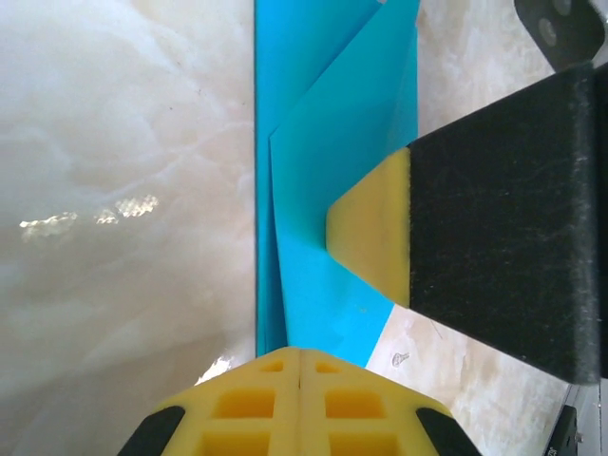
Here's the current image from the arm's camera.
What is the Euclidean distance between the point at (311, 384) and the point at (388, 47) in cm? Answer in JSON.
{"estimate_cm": 13.5}
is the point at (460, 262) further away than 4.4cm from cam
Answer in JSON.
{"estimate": true}
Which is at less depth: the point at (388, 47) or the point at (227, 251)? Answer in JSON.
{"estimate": "point at (227, 251)"}
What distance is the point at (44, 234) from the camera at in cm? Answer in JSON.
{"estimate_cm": 7.2}
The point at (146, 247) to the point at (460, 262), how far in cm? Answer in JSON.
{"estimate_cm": 6.6}
